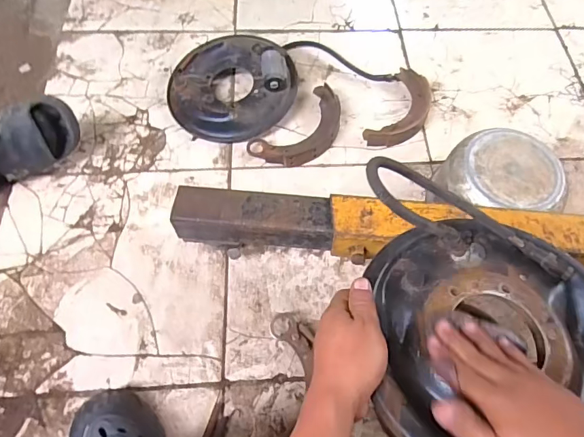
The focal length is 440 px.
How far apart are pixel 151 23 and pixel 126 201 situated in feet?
1.578

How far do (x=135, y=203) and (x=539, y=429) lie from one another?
0.734 meters

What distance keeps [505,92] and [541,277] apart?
651mm

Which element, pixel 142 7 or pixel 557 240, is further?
pixel 142 7

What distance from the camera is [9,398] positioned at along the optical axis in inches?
27.00

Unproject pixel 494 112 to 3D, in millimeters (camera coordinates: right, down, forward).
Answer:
(441, -231, 931)

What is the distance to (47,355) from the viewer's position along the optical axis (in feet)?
2.332

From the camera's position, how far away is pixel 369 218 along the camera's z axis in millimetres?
629

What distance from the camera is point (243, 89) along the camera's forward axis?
95.5cm

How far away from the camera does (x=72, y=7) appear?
107.9cm

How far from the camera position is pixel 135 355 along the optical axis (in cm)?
70.8

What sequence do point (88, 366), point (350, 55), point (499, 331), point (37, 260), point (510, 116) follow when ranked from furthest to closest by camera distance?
point (350, 55), point (510, 116), point (37, 260), point (88, 366), point (499, 331)

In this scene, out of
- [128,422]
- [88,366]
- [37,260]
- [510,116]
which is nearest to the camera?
[128,422]

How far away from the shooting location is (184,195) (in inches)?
25.47

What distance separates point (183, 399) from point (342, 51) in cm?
80.0

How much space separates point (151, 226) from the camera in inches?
32.04

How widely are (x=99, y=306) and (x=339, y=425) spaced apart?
1.809 ft

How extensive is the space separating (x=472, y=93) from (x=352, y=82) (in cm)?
26.5

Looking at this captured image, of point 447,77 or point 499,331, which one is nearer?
point 499,331

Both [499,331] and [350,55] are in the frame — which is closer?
[499,331]

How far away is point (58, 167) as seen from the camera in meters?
0.874

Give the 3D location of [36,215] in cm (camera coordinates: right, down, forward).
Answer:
(-45.7, -0.5, 82.6)

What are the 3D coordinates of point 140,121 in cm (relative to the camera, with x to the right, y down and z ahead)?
(-30.8, -19.9, 92.7)
